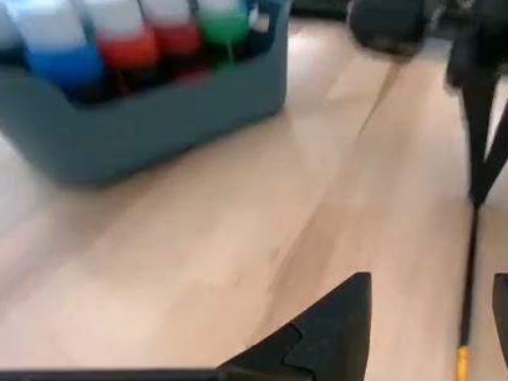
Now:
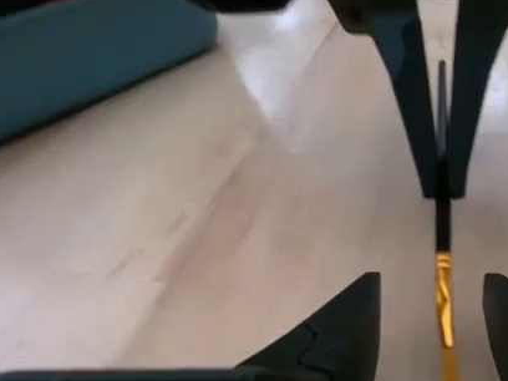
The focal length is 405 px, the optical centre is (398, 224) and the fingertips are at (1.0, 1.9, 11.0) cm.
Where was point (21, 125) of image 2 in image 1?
[145, 161]
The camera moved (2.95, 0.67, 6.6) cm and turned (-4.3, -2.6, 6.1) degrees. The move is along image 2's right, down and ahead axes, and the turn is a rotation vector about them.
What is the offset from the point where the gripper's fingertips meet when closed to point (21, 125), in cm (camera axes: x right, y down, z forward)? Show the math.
In image 1: (145, 161)
Lens distortion: small
Without the rotation = (145, 161) rotated by (4.3, 2.6, -6.1) degrees = (160, 158)
Parallax in x = 160 - 21 = 139 px
Pixels from centre = 160 - 398 = -238 px
Depth = (focal length * move right - pixels from centre * move ahead) / parallax = (405 * 2.95 - (-238) * 6.6) / 139 = (1194.75 - (-1570.8)) / 139 = 2765.55 / 139 = 19.9 cm
Right of the camera ≈ -18.8 cm
Down from the camera ≈ -4.9 cm
From the fingertips = (right, down, depth) - fingertips = (-18.8, -4.9, 19.9) - (1.0, 1.9, 11.0) = (-19.8, -6.8, 8.9) cm
Would the fingertips close on that exact spot? no
